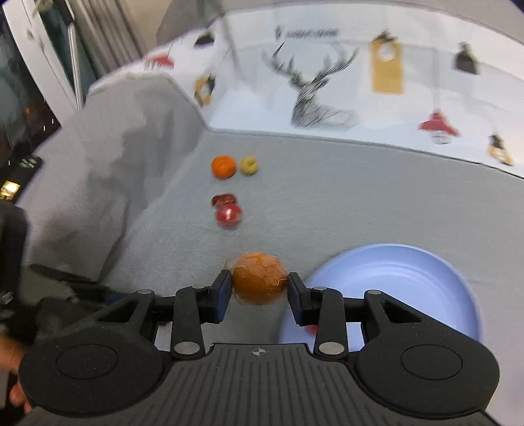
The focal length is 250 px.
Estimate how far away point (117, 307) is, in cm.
7.4
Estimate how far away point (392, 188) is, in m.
0.294
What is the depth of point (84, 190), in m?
0.250
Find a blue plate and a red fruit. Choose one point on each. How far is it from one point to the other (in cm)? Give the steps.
Blue plate: at (408, 272), depth ~ 21.6 cm
Red fruit: at (228, 213), depth ~ 29.9 cm
Difference across the image ~ 20.2 cm
Depth difference = 29.9 - 21.6 = 8.3 cm
Straight-line distance = sqrt(difference across the image**2 + depth difference**2) = sqrt(20.2**2 + 8.3**2) = 21.8 cm
